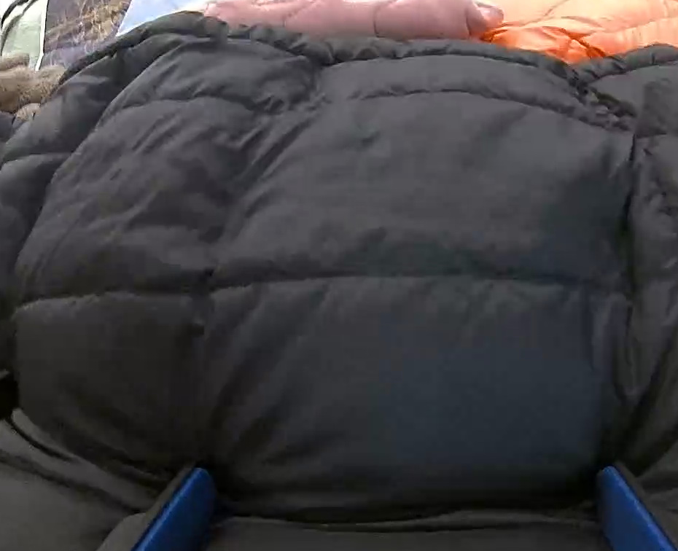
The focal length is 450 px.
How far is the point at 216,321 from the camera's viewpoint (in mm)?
114

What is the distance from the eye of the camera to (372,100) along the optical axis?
0.14 metres

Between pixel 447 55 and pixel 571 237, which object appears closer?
pixel 571 237

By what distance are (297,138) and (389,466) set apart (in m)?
0.10

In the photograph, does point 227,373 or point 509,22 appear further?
point 509,22

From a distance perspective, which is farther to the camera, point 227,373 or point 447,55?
point 447,55

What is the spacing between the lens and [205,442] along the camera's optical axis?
11.3 cm

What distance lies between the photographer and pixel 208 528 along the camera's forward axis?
0.10 metres

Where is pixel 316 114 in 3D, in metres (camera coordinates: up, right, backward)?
(0.053, -0.009, -0.142)

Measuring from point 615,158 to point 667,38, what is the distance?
0.533 feet

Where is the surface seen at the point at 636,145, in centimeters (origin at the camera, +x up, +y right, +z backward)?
(4.9, 9.8, -12.6)

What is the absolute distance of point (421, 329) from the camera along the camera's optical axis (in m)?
0.10

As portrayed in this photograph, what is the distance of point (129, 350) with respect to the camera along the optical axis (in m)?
0.11

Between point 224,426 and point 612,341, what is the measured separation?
4.13 inches

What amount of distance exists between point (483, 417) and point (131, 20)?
3.952ft

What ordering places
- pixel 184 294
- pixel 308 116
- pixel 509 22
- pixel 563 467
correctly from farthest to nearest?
1. pixel 509 22
2. pixel 308 116
3. pixel 184 294
4. pixel 563 467

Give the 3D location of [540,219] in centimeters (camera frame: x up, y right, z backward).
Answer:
(1.6, 5.2, -11.1)

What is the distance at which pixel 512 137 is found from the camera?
0.401 feet

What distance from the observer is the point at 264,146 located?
13.7 cm

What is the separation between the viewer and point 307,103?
150mm

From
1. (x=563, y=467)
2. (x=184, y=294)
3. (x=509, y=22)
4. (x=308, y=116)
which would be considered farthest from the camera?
(x=509, y=22)

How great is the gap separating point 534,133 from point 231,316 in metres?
0.10

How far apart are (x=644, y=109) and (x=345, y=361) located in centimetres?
13.8
